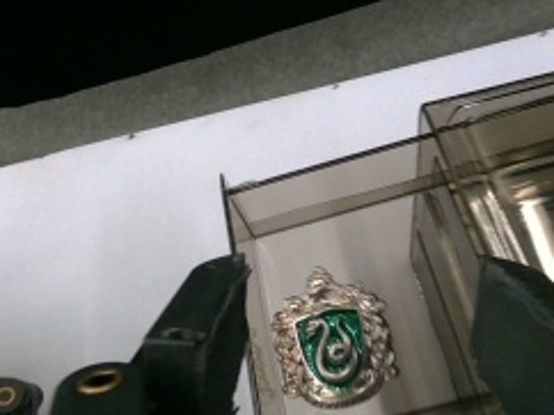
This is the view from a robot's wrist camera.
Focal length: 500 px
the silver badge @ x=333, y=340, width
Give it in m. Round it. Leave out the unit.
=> 0.03
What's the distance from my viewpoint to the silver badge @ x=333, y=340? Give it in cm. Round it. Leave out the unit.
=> 14
